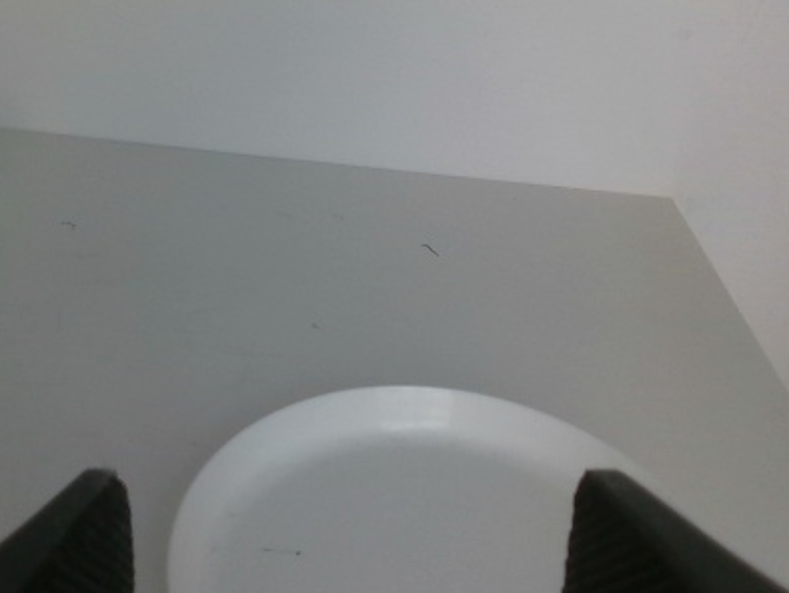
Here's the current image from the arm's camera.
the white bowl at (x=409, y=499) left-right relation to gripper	right
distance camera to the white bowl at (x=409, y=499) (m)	0.359
